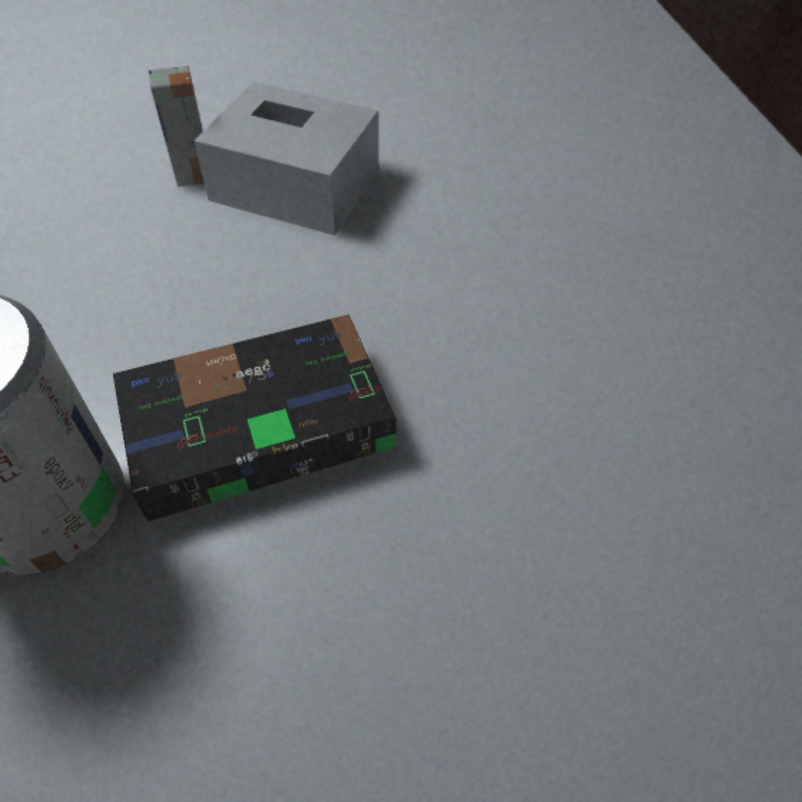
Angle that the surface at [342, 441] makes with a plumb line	1 deg
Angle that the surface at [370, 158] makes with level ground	90 deg
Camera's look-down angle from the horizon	53 deg
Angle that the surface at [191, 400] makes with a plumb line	90 deg
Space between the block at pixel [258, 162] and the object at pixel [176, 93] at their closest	0.7 cm
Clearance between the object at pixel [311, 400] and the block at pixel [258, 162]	9.7 cm
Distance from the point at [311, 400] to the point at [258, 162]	18.0 cm
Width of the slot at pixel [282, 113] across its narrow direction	2.0 cm
